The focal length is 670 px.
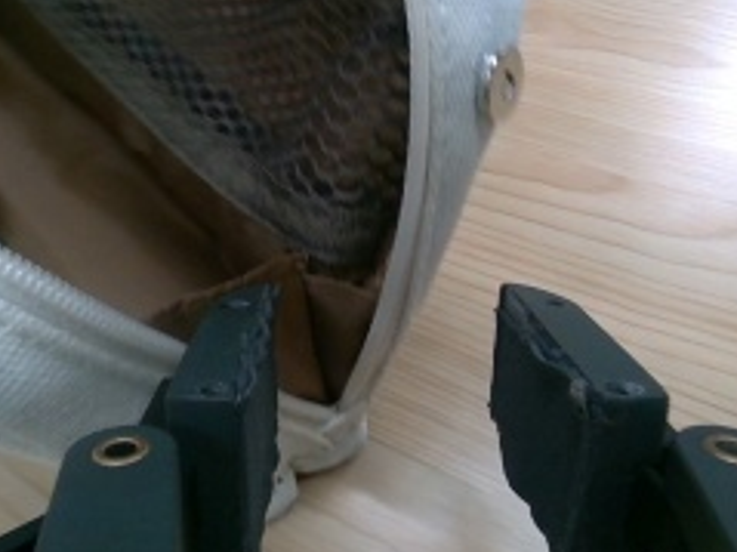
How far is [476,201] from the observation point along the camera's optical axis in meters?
0.183

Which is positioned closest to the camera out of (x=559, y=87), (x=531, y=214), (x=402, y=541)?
(x=402, y=541)

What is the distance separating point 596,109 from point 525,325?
0.423 ft

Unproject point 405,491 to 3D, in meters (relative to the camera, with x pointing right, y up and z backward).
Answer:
(0.008, -0.045, -0.139)

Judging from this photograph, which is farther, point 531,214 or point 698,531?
point 531,214

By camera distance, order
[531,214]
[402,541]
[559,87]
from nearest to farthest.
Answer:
[402,541] < [531,214] < [559,87]

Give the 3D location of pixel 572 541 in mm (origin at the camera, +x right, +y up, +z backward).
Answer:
(23, -31, -77)

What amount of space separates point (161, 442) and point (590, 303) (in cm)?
12.1

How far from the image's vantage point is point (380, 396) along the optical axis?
0.499 feet

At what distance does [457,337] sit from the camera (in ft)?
0.524

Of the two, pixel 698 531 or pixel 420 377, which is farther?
pixel 420 377

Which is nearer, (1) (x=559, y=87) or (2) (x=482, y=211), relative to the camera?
(2) (x=482, y=211)

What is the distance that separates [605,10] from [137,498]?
0.220m

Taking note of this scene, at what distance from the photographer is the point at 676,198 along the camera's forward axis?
0.178m

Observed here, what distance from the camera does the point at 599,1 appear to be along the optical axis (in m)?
0.228

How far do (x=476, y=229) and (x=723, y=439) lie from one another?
110 mm

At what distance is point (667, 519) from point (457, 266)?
10.5 centimetres

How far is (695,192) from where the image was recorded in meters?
0.179

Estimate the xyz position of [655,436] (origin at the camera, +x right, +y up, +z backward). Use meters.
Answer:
(0.031, -0.017, -0.073)

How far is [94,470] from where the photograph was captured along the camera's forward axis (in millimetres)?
62

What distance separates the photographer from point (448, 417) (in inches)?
5.84

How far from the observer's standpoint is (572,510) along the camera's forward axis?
76mm

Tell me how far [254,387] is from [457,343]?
0.091m
